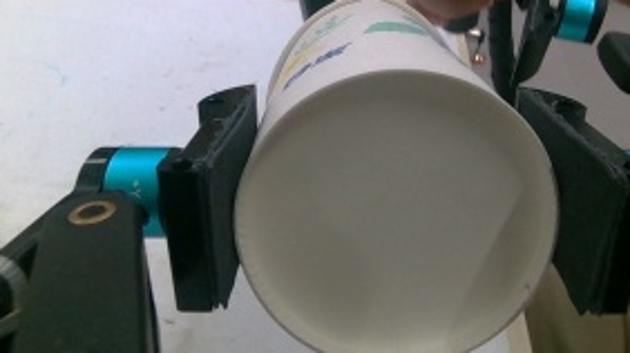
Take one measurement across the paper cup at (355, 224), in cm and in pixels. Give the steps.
Actual size ~ 5.3 cm
Edges: (269, 311), (490, 90)
Size in the image = sqrt((490 - 269)**2 + (311 - 90)**2) = 313 px
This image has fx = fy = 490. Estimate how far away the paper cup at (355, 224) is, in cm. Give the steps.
Distance = focal length * actual size / size in the image = 490 * 5.3 / 313 = 8.3 cm
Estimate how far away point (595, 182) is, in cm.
7.9
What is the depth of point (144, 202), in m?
0.08
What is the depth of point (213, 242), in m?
0.08
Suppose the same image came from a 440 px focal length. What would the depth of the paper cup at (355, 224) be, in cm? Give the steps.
Distance = focal length * actual size / size in the image = 440 * 5.3 / 313 = 7.5 cm
